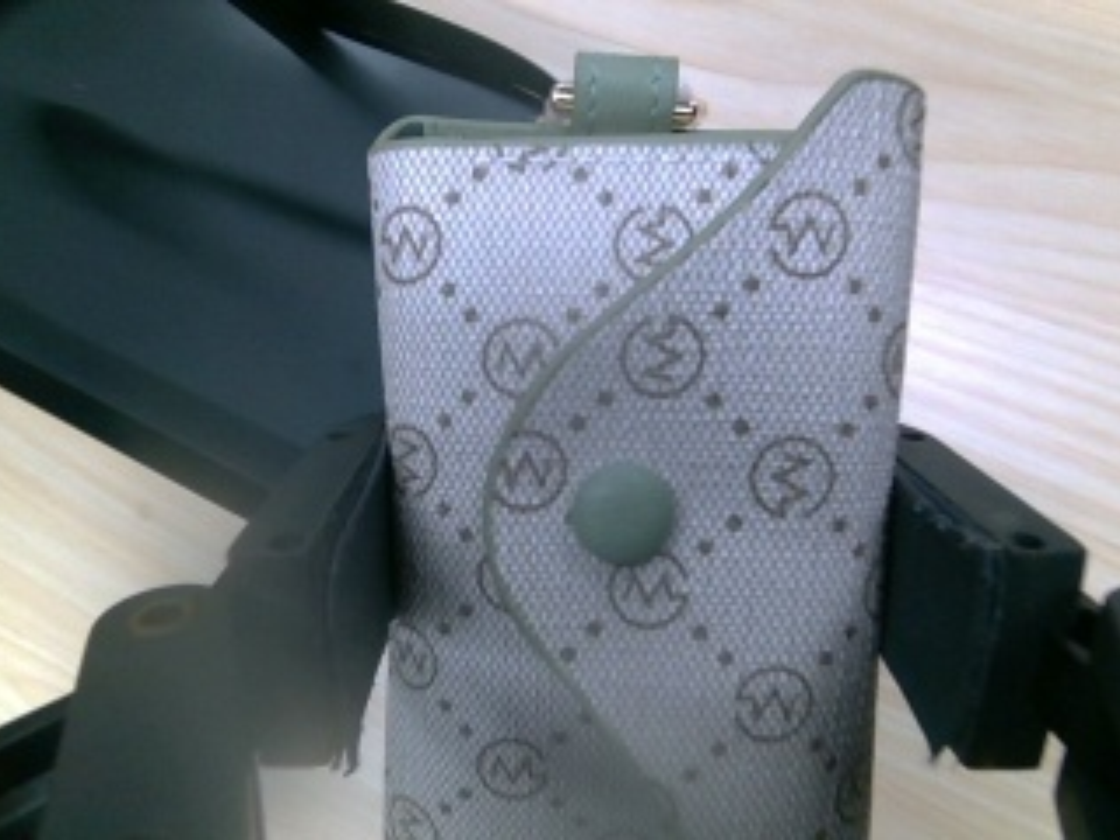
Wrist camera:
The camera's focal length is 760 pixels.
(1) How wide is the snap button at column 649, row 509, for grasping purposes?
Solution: 0.011 metres.
